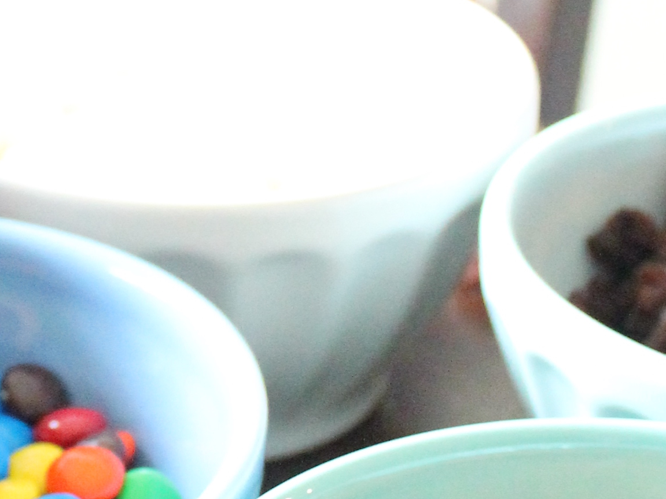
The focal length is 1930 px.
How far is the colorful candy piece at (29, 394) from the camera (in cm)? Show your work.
Edge pixels: (0, 393), (68, 393)
Actual size ~ 2.0 cm
Size in the image = 68 - 0 = 68 px
Distance = focal length * actual size / size in the image = 1930 * 2.0 / 68 = 56.8 cm
